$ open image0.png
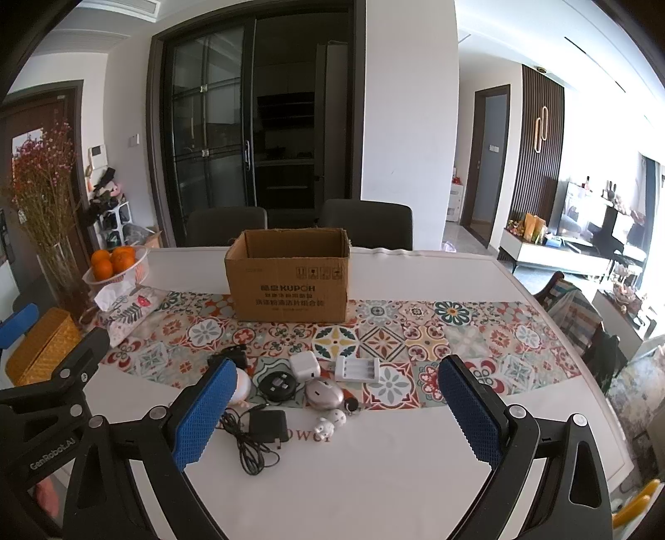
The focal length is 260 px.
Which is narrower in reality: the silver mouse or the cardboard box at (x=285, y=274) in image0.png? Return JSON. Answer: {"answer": "silver mouse"}
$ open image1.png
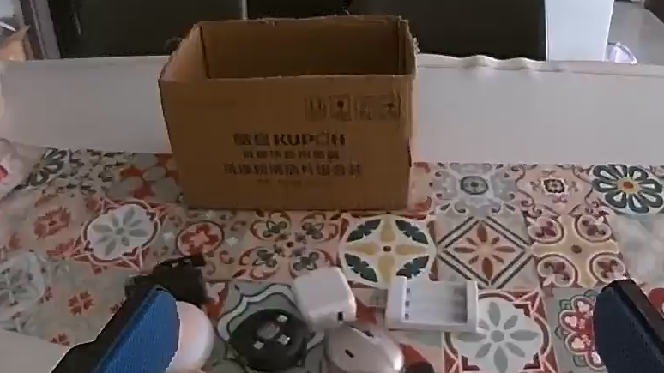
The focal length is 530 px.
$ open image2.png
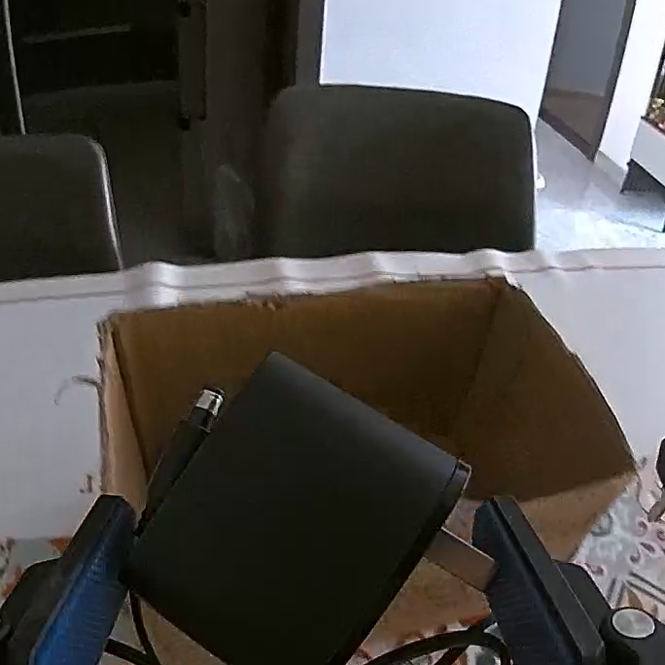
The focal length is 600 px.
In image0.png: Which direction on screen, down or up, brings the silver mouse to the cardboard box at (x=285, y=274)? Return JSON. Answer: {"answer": "up"}
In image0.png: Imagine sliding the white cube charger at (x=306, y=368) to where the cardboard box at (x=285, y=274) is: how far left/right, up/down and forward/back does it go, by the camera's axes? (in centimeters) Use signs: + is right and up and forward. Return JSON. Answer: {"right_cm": -4, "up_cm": 15, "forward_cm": 6}
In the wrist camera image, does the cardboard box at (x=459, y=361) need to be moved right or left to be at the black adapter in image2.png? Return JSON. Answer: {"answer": "left"}
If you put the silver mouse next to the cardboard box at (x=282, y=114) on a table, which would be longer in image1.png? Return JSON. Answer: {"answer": "cardboard box"}
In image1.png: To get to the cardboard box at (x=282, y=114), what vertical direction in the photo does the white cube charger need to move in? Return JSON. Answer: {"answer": "up"}
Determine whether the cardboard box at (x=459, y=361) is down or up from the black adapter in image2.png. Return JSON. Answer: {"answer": "up"}
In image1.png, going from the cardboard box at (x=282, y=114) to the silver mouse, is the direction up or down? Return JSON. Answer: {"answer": "down"}
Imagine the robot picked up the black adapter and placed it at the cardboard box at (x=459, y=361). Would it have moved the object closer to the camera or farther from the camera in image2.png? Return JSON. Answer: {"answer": "farther"}
